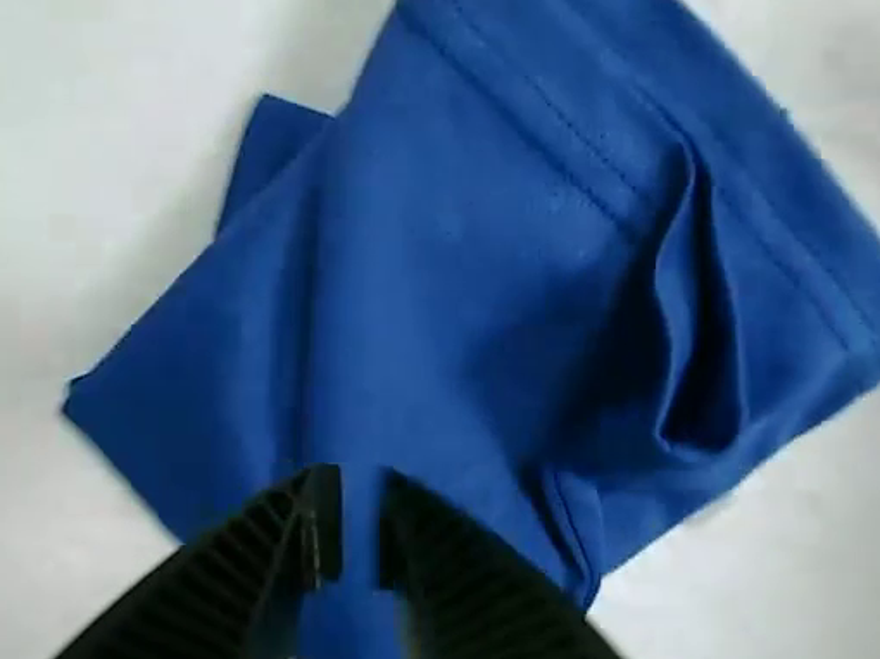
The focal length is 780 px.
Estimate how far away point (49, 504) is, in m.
0.230
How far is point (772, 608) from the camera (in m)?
0.228
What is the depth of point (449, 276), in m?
0.202
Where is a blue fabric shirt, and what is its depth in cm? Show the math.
Location: (561, 280)
Edges: (288, 103), (657, 535)
Size in the image = sqrt((657 - 288)^2 + (535 - 103)^2) = 568 px
True size: about 15.2 cm
Distance from the camera = focal length * true size / size in the image = 780 * 15.2 / 568 = 20.9 cm
